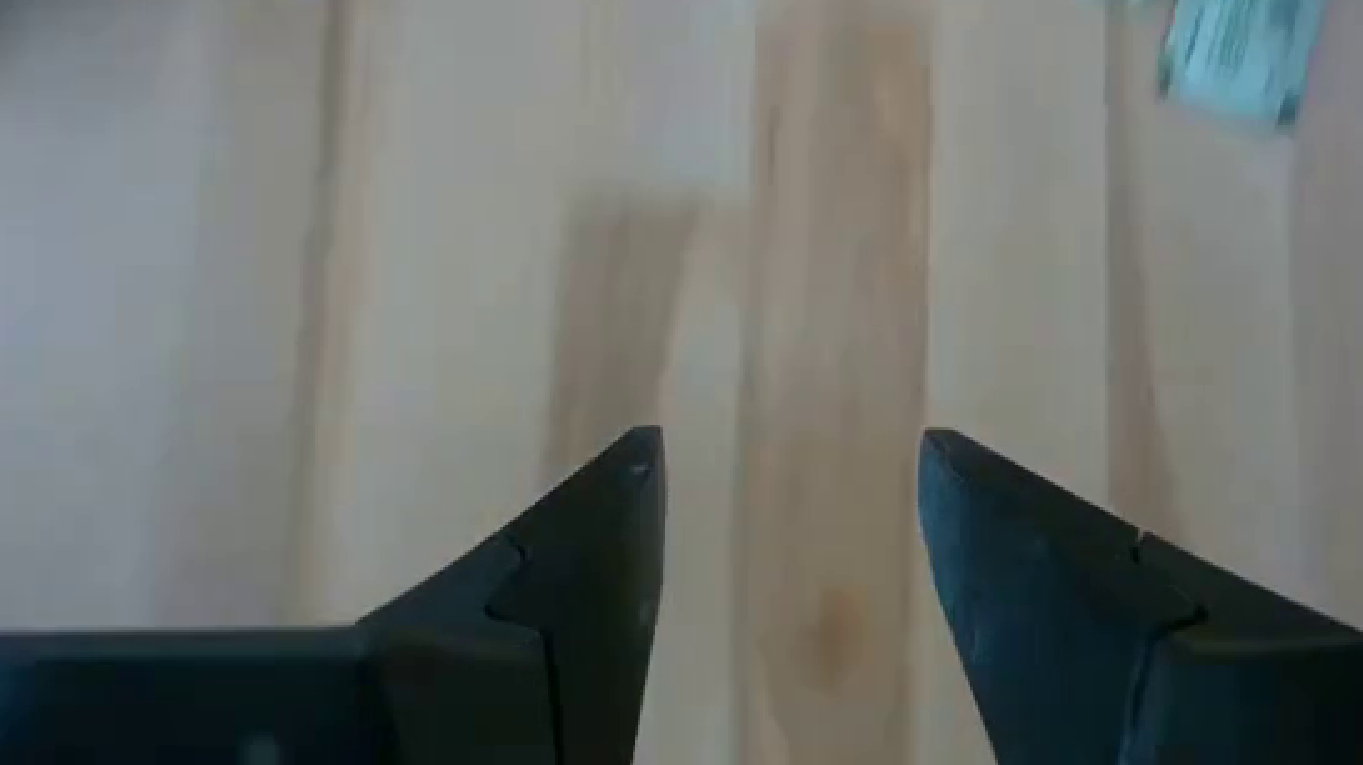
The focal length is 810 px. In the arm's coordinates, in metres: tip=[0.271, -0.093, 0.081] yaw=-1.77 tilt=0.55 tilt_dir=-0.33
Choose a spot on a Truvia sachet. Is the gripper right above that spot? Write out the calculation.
Truvia sachet: at (1251, 3)
Going straight down, the gripper lands at: (742, 470)
Offset right in the image ≈ 0.125 m
Offset up in the image ≈ 0.112 m
Image right, in the arm's axes = (cos(yaw), sin(yaw)) = (cos(-1.77), sin(-1.77)) = (-0.198, -0.980)
Image up, in the arm's axes = (-sin(yaw), cos(yaw)) = (0.980, -0.198)
Move = offset right × image right + offset up × image up = 0.125 × (-0.198, -0.980) + 0.112 × (0.980, -0.198) = (0.085, -0.145) m
New position = tip + move = (0.271, -0.093) + (0.085, -0.145) = (0.356, -0.238) m
Length of the move = √(0.085² + (-0.145)²) = 0.168 m
Lined up (within 0.02 m)? 0.168 ≥ 0.02, so no
